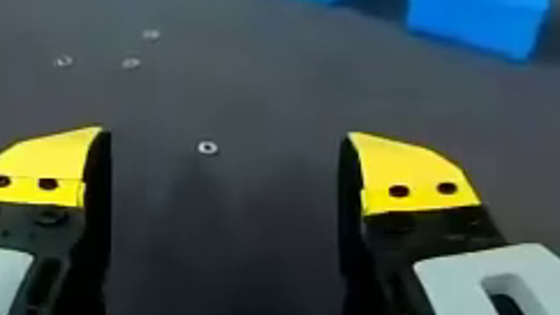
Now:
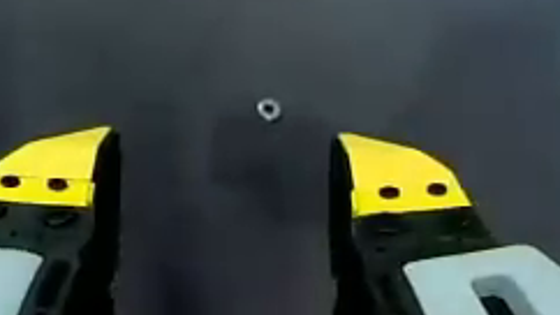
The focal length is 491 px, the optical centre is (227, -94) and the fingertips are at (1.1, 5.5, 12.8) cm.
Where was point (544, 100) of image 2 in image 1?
[398, 78]
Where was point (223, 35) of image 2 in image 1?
[143, 121]
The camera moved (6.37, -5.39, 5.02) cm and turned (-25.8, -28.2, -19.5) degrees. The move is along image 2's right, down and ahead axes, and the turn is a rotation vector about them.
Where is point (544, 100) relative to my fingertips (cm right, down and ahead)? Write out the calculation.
In image 1: (398, 78)
Lens distortion: too large to triangulate
Depth by eye ≈ 19.8 cm
Right of the camera ≈ 16.2 cm
Down from the camera ≈ 9.9 cm
Offset = (right, down, depth) - fingertips = (16.2, 9.9, 19.8) - (1.1, 5.5, 12.8) = (15.1, 4.4, 7.0) cm
If I closed now, would that point be between the fingertips? no
